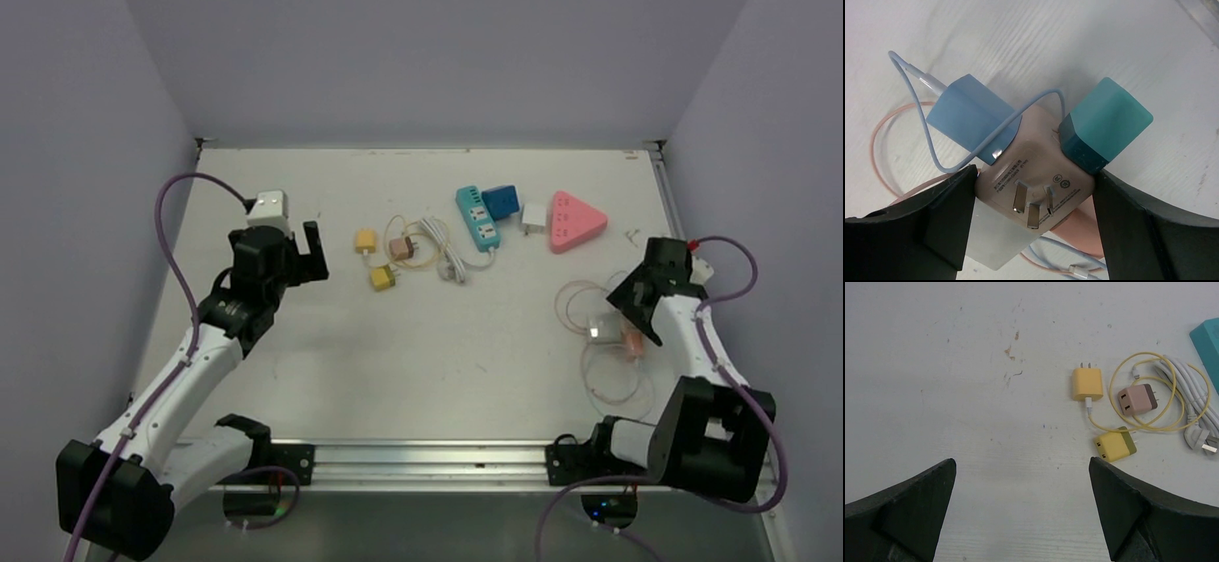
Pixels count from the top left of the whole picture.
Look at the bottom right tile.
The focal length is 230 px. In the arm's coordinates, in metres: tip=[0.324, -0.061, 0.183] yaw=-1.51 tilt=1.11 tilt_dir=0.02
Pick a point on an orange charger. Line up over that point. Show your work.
Orange charger: at (1087, 384)
Spot straight below the gripper: (1017, 474)
Gap right in the image ≈ 0.099 m
Gap up in the image ≈ 0.127 m
Image right, in the arm's axes = (cos(yaw), sin(yaw)) = (cos(-1.51), sin(-1.51)) = (0.061, -0.998)
Image up, in the arm's axes = (-sin(yaw), cos(yaw)) = (0.998, 0.061)
Move = gap right · image right + gap up · image up = 0.099 · (0.061, -0.998) + 0.127 · (0.998, 0.061) = (0.133, -0.091) m
Target = tip + move = (0.324, -0.061) + (0.133, -0.091) = (0.457, -0.152) m
Length of the move = √(0.133² + (-0.091)²) = 0.161 m
Lined up before the move (within 0.02 m)? 0.161 ≥ 0.02, so no
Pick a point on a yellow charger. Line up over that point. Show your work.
Yellow charger: at (1116, 444)
Spot straight below the gripper: (1017, 474)
Gap right in the image ≈ 0.134 m
Gap up in the image ≈ 0.040 m
Image right, in the arm's axes = (cos(yaw), sin(yaw)) = (cos(-1.51), sin(-1.51)) = (0.061, -0.998)
Image up, in the arm's axes = (-sin(yaw), cos(yaw)) = (0.998, 0.061)
Move = gap right · image right + gap up · image up = 0.134 · (0.061, -0.998) + 0.040 · (0.998, 0.061) = (0.048, -0.131) m
Target = tip + move = (0.324, -0.061) + (0.048, -0.131) = (0.372, -0.192) m
Length of the move = √(0.048² + (-0.131)²) = 0.140 m
Lined up before the move (within 0.02 m)? 0.140 ≥ 0.02, so no
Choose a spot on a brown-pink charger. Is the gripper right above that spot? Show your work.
Brown-pink charger: at (1138, 399)
Spot straight below the gripper: (1017, 474)
Gap right in the image ≈ 0.173 m
Gap up in the image ≈ 0.107 m
Image right, in the arm's axes = (cos(yaw), sin(yaw)) = (cos(-1.51), sin(-1.51)) = (0.061, -0.998)
Image up, in the arm's axes = (-sin(yaw), cos(yaw)) = (0.998, 0.061)
Move = gap right · image right + gap up · image up = 0.173 · (0.061, -0.998) + 0.107 · (0.998, 0.061) = (0.117, -0.166) m
Target = tip + move = (0.324, -0.061) + (0.117, -0.166) = (0.441, -0.227) m
Length of the move = √(0.117² + (-0.166)²) = 0.203 m
Lined up (within 0.02 m)? 0.203 ≥ 0.02, so no
